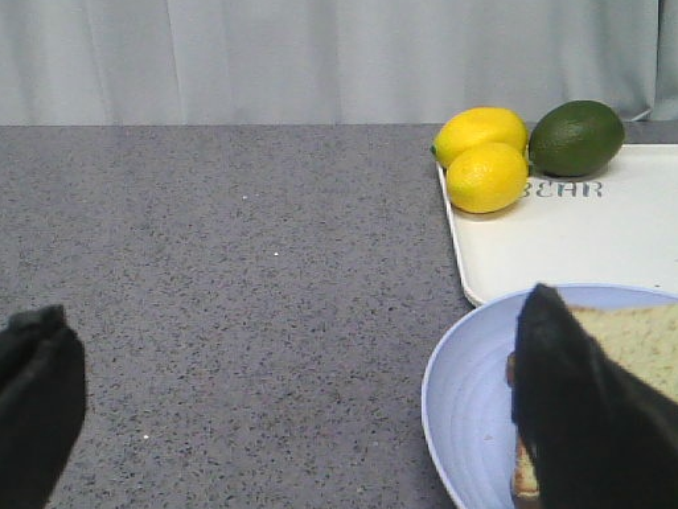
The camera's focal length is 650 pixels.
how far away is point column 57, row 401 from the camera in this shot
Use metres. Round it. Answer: 0.09 m
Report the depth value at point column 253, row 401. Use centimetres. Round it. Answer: 38 cm
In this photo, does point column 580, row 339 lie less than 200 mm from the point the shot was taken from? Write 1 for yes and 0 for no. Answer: 1
